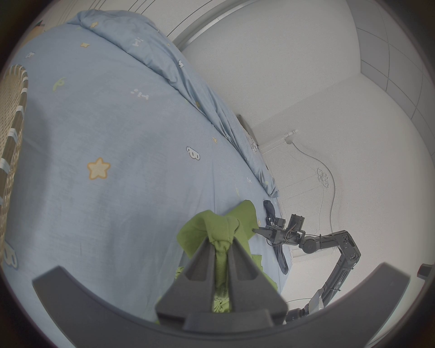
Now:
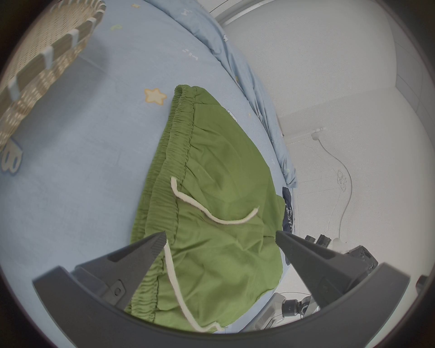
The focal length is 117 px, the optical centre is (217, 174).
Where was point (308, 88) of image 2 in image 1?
[275, 95]
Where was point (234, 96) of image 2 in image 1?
[195, 126]
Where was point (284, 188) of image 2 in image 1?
[265, 202]
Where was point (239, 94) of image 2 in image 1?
[202, 121]
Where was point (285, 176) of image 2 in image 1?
[265, 188]
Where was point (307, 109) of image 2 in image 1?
[277, 115]
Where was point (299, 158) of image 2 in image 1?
[277, 164]
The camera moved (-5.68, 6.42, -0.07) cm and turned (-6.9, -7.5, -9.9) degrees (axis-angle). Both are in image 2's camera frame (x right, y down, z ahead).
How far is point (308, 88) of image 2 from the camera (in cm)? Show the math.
Match in image 1: (275, 95)
Lens distortion: too large to triangulate
Estimated depth ≈ 110.8 cm
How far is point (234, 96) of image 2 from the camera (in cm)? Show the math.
Match in image 1: (195, 126)
Lens distortion: too large to triangulate
Estimated depth ≈ 38.9 cm
